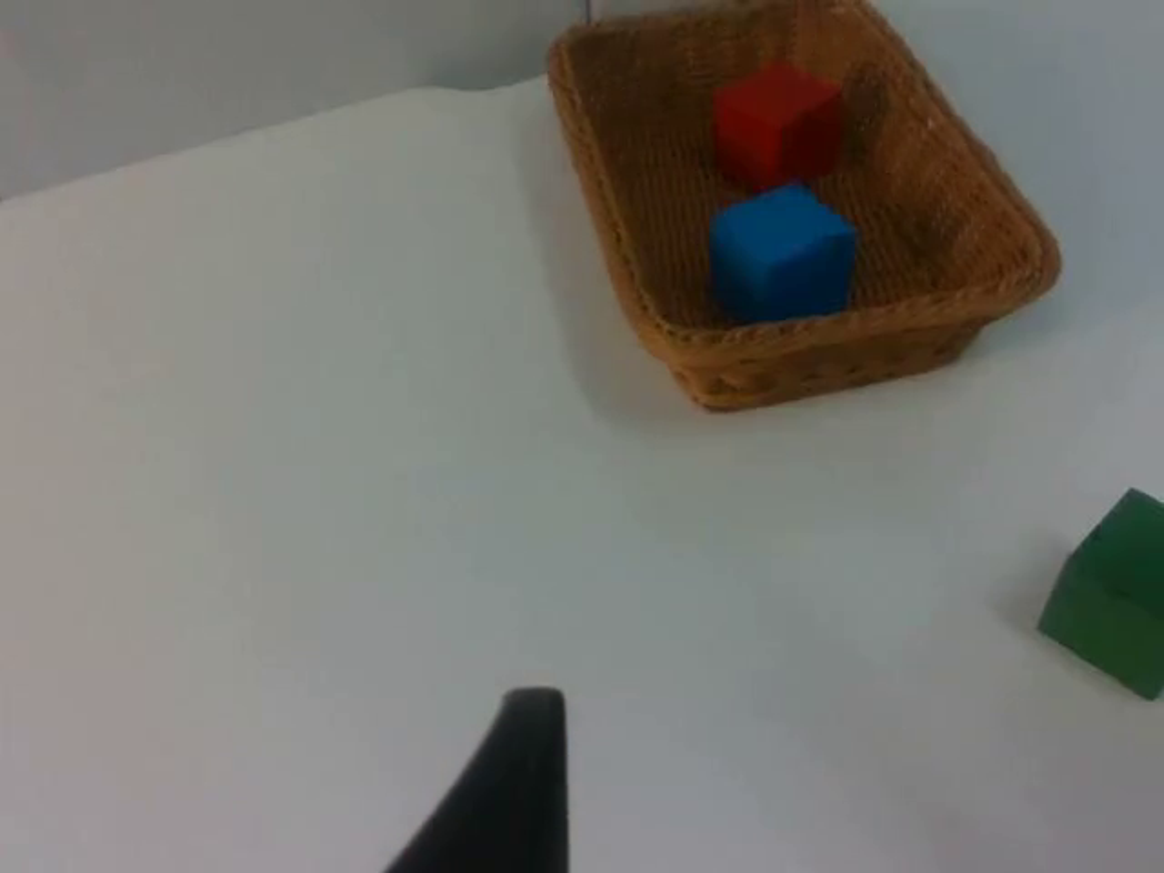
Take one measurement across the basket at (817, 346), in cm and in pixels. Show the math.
Physical size ≈ 19.9 cm
Opposite edges: (597, 233), (986, 147)
Size in pixels = sqrt((986 - 597)^2 + (233 - 147)^2) = 398 px
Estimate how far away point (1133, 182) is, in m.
0.631
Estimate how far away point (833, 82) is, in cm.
66.8
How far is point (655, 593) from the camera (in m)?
0.468
